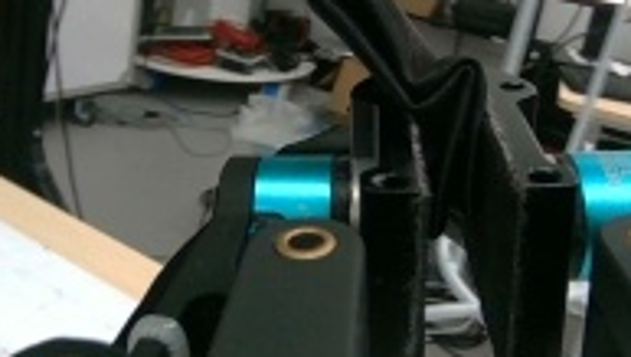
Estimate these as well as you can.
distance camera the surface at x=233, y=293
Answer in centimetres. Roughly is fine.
6 cm
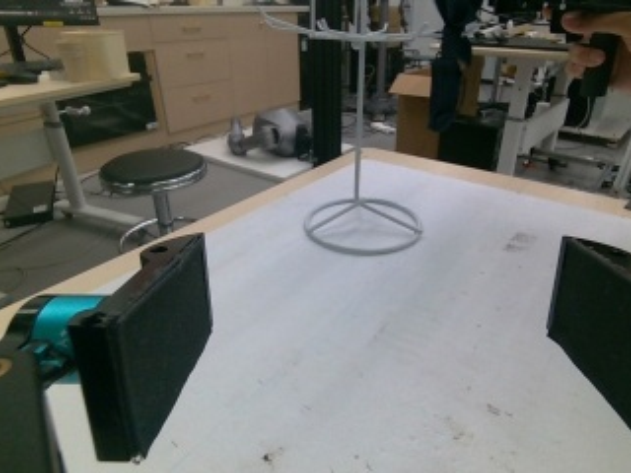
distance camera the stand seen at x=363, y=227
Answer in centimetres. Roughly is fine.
50 cm
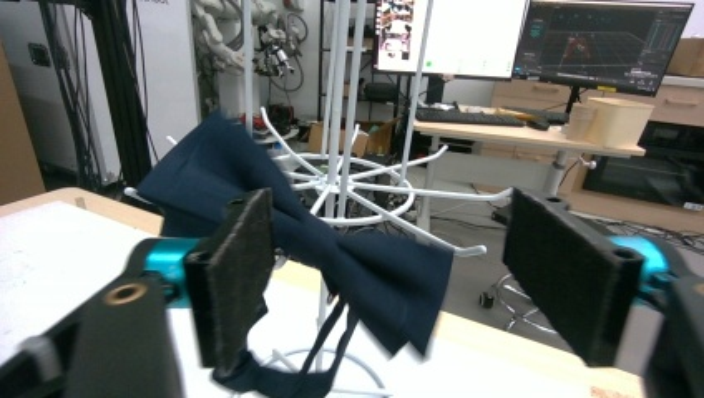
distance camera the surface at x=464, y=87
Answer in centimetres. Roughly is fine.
246 cm
